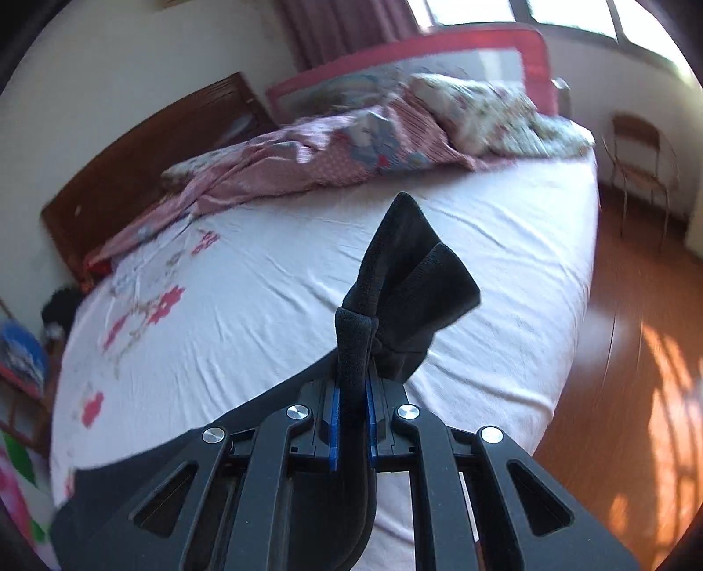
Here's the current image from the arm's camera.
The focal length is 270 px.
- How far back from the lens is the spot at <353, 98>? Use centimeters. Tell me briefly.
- The spot at <353, 98> lies at roughly 110.0 centimeters from the camera.
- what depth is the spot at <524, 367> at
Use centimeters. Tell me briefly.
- The z-distance from the camera to the spot at <524, 367> is 20.3 centimeters.
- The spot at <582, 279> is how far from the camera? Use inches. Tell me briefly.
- From the viewpoint of this photo, the spot at <582, 279> is 9.7 inches away.
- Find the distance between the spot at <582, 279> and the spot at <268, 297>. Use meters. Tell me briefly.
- The Euclidean distance from the spot at <582, 279> to the spot at <268, 297> measures 0.424 meters.
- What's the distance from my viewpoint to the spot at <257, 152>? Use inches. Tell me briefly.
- The estimated depth of the spot at <257, 152> from the camera is 29.4 inches.
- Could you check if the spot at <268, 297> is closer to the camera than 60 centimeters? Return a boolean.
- true
